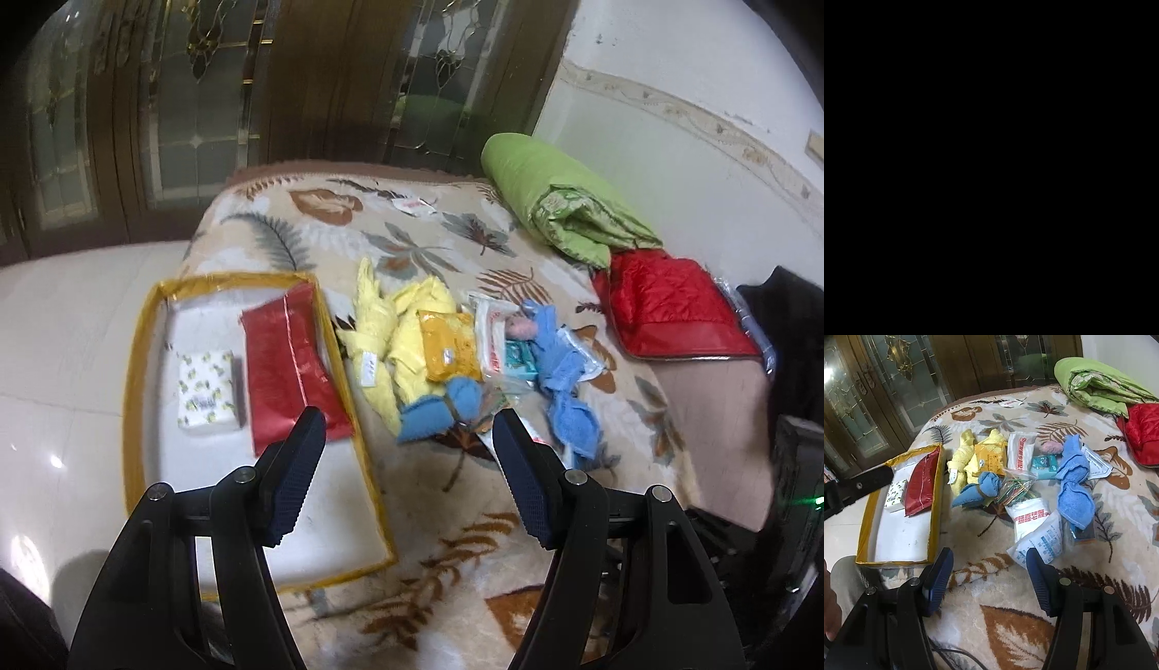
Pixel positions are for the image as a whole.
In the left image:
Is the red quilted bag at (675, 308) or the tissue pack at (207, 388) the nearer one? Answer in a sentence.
Of the red quilted bag at (675, 308) and the tissue pack at (207, 388), the camera is closer to the tissue pack.
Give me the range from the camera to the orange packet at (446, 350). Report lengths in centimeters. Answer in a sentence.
Relative to the camera, the orange packet at (446, 350) sits at a depth of 28.5 cm.
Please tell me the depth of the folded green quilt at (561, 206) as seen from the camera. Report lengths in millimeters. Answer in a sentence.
Seen from the camera, the folded green quilt at (561, 206) lies at a depth of 474 mm.
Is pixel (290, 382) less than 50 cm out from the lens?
Yes
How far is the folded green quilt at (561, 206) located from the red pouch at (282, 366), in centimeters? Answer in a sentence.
A string stretched from the folded green quilt at (561, 206) to the red pouch at (282, 366) would measure 50.3 cm.
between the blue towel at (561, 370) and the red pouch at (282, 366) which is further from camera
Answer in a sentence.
Of the blue towel at (561, 370) and the red pouch at (282, 366), the more remote from the camera is the blue towel.
